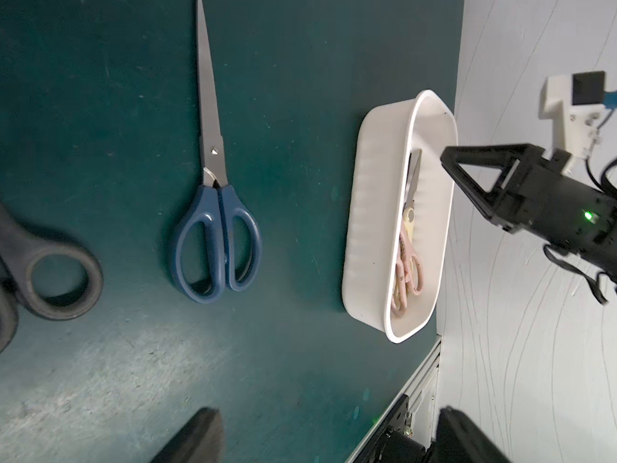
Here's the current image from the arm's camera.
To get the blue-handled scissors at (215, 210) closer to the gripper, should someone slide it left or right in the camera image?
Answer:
right
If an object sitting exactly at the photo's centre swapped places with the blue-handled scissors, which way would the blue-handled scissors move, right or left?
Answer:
right
